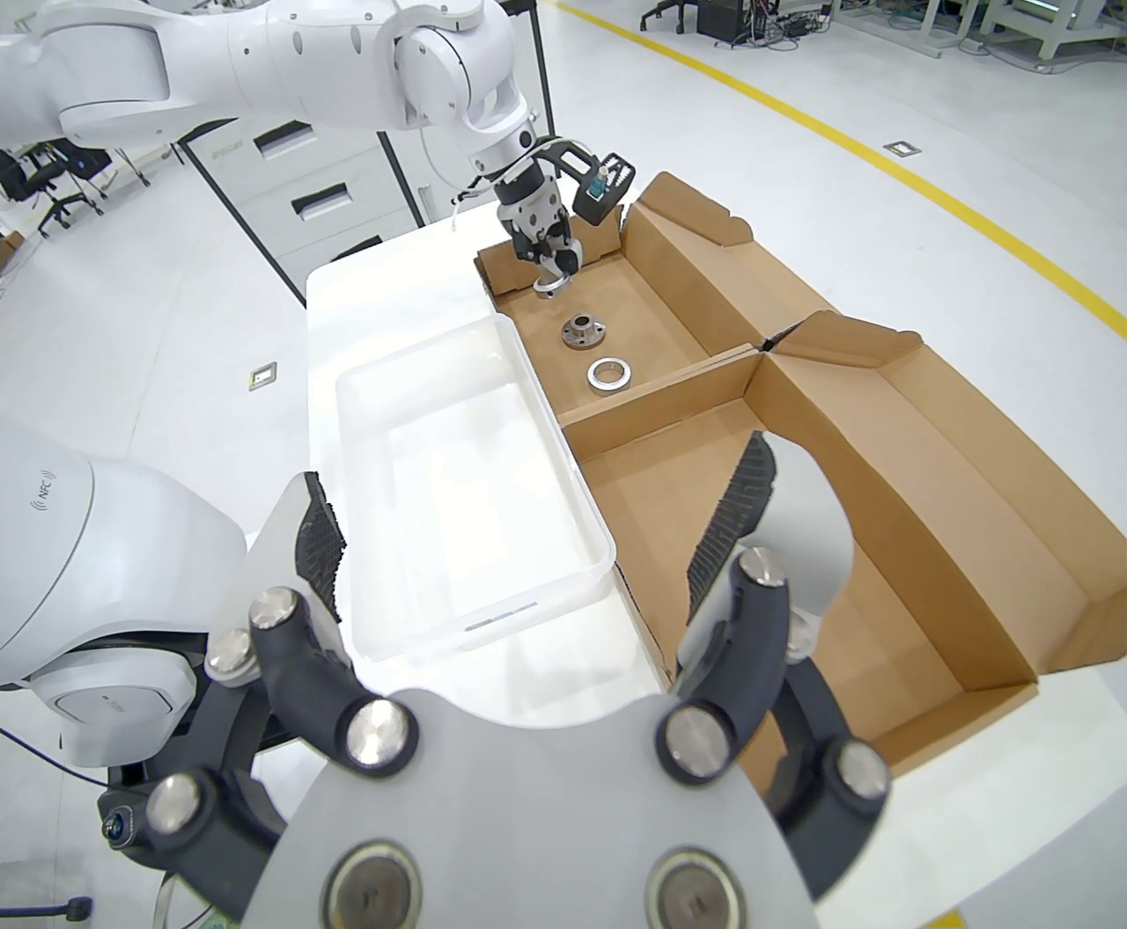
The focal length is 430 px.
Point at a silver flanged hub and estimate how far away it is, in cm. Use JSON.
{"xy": [585, 330], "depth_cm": 52.7}
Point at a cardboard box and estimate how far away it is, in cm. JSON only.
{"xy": [988, 579], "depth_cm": 26.8}
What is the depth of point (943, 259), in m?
1.378
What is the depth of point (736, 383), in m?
0.430
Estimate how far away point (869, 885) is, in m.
0.240
